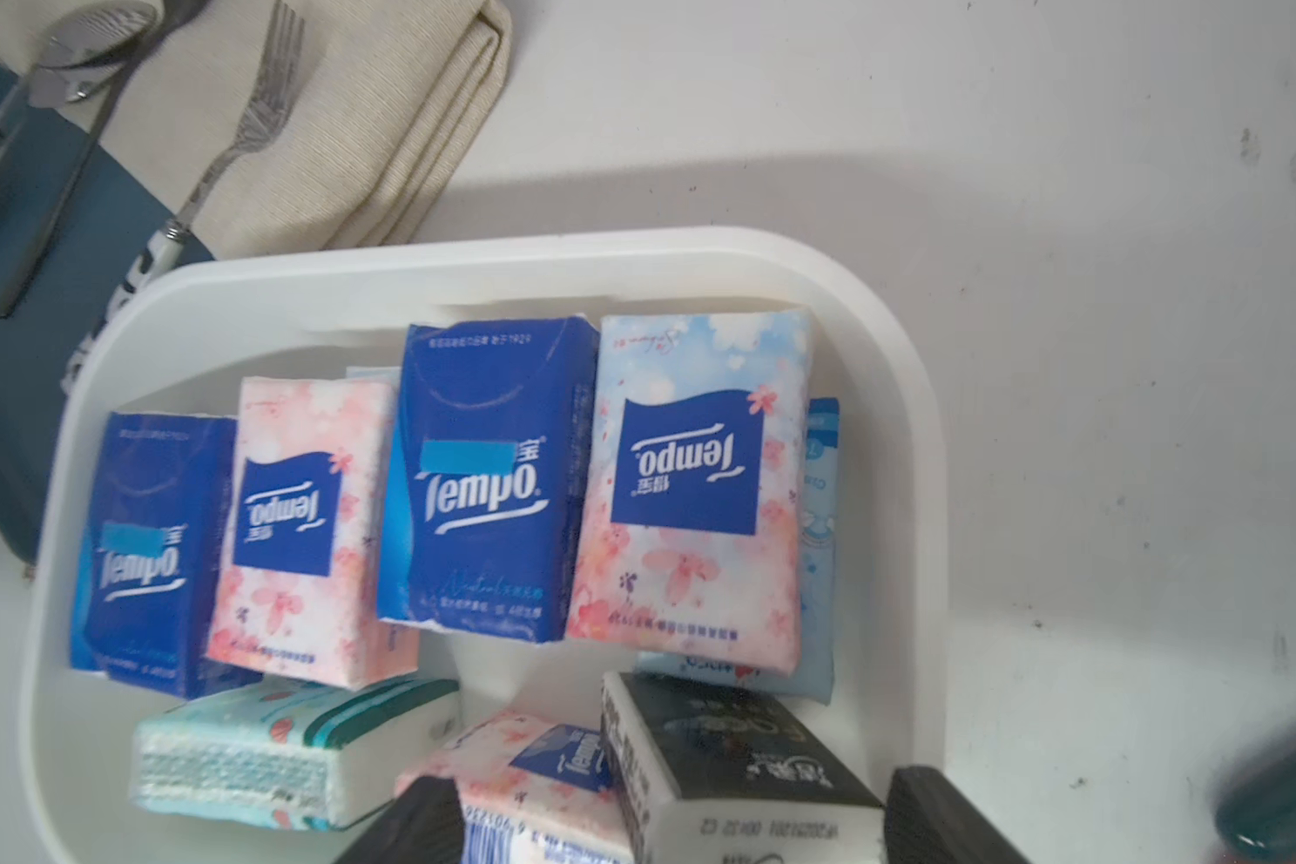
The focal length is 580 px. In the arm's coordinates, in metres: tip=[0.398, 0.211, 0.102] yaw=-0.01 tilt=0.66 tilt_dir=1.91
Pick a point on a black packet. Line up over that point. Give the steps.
Black packet: at (733, 764)
Where the gripper would land: (671, 759)
Offset right in the image ≈ 0.010 m
Offset up in the image ≈ -0.002 m
Image right, in the arm's axes = (cos(yaw), sin(yaw)) = (cos(-0.01), sin(-0.01)) = (1.000, -0.010)
Image up, in the arm's axes = (-sin(yaw), cos(yaw)) = (0.010, 1.000)
Move = offset right · image right + offset up · image up = 0.010 · (1.000, -0.010) + (-0.002) · (0.010, 1.000) = (0.010, -0.002) m
Target = tip + move = (0.398, 0.211) + (0.010, -0.002) = (0.408, 0.209) m
Length of the move = √(0.010² + (-0.002)²) = 0.010 m
Lined up before the move (within 0.02 m)? 0.010 < 0.02, so yes
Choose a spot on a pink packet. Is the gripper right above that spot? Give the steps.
Pink packet: at (526, 782)
Where the gripper would land: (671, 759)
Offset right in the image ≈ -0.042 m
Offset up in the image ≈ -0.016 m
Image right, in the arm's axes = (cos(yaw), sin(yaw)) = (cos(-0.01), sin(-0.01)) = (1.000, -0.010)
Image up, in the arm's axes = (-sin(yaw), cos(yaw)) = (0.010, 1.000)
Move = offset right · image right + offset up · image up = -0.042 · (1.000, -0.010) + (-0.016) · (0.010, 1.000) = (-0.042, -0.016) m
Target = tip + move = (0.398, 0.211) + (-0.042, -0.016) = (0.356, 0.195) m
Length of the move = √((-0.042)² + (-0.016)²) = 0.045 m
Lined up (within 0.02 m)? 0.045 ≥ 0.02, so no
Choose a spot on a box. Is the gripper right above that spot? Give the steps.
Box: at (482, 254)
Where the gripper would land: (671, 759)
Offset right in the image ≈ -0.048 m
Offset up in the image ≈ 0.103 m
Image right, in the arm's axes = (cos(yaw), sin(yaw)) = (cos(-0.01), sin(-0.01)) = (1.000, -0.010)
Image up, in the arm's axes = (-sin(yaw), cos(yaw)) = (0.010, 1.000)
Move = offset right · image right + offset up · image up = -0.048 · (1.000, -0.010) + 0.103 · (0.010, 1.000) = (-0.047, 0.103) m
Target = tip + move = (0.398, 0.211) + (-0.047, 0.103) = (0.351, 0.314) m
Length of the move = √((-0.047)² + 0.103²) = 0.113 m
Lined up (within 0.02 m)? 0.113 ≥ 0.02, so no
